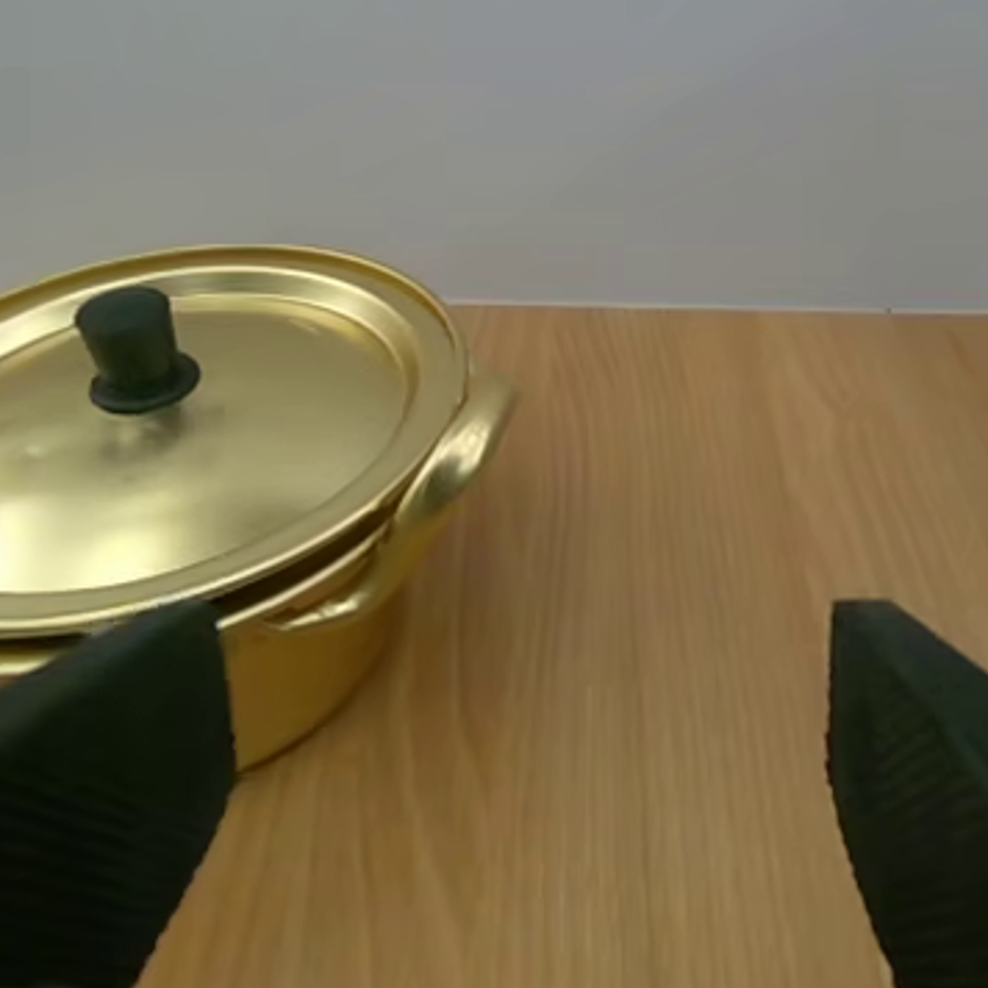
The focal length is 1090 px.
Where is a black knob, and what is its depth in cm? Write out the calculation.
Location: (140, 351)
Edges: (122, 291), (152, 412)
Size in pixels = √((152 - 122)² + (412 - 291)²) = 125 px
Actual size ≈ 3.2 cm
Distance from the camera = focal length · actual size / size in pixels = 1090 · 3.2 / 125 = 27.9 cm
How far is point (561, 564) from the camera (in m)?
0.348
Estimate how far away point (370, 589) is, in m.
0.244
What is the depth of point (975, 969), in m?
0.076
